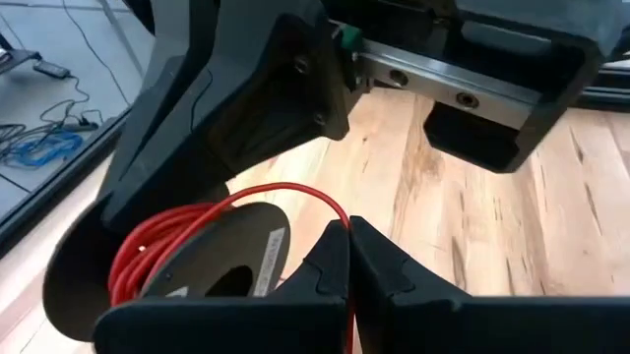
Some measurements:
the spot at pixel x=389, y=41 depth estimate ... 3.6 inches.
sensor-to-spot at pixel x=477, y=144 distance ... 4.0 inches.
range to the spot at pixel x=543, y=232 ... 11.2 inches.
